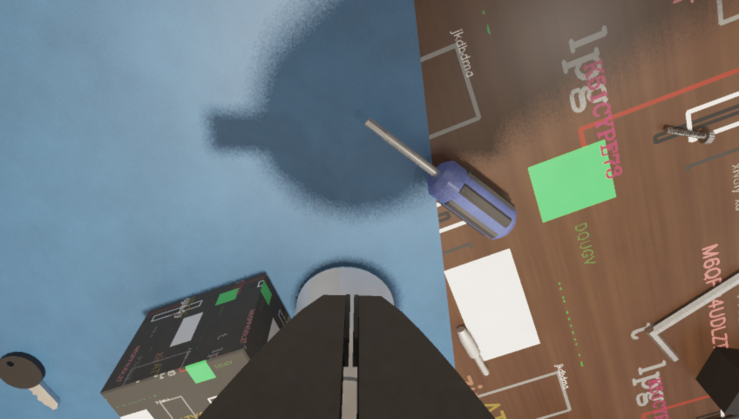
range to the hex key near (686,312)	10.9 in
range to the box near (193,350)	8.7 in
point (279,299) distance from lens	10.5 in
